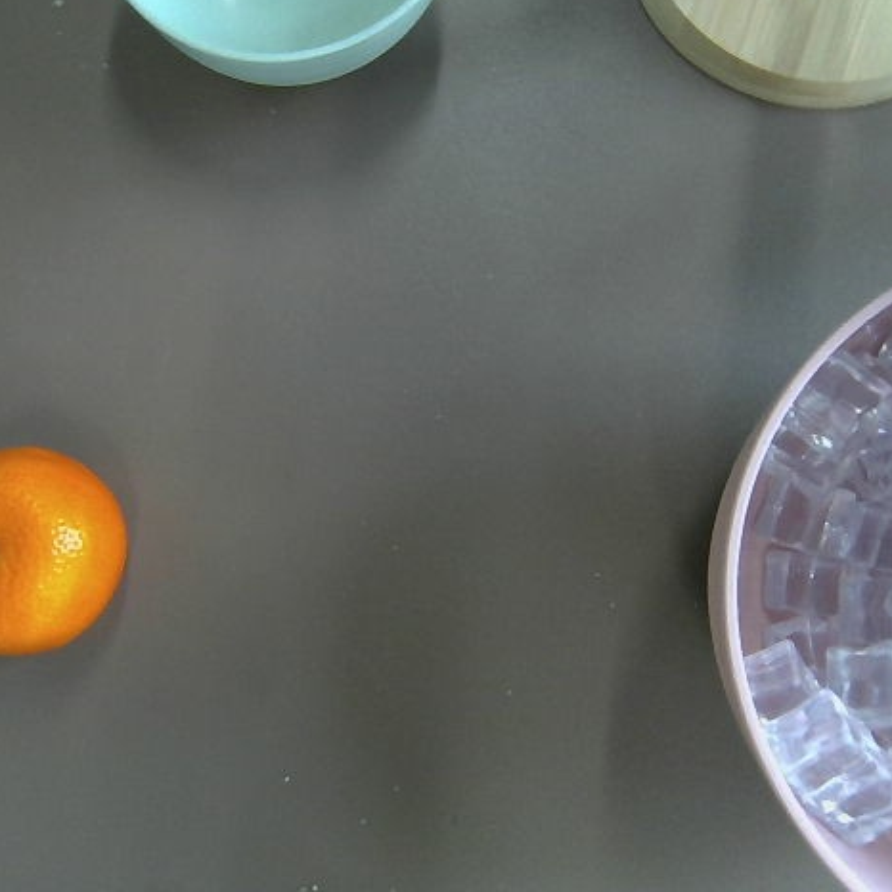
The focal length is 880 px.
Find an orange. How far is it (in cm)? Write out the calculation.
Location: (16, 542)
Edges: (13, 448), (13, 653)
Size in pixels = 653 - 448 = 205 px
True size: about 7.0 cm
Depth = focal length * true size / size in pixels = 880 * 7.0 / 205 = 30.0 cm
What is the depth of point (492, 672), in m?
0.328
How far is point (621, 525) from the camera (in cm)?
33.1
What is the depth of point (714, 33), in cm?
34.1
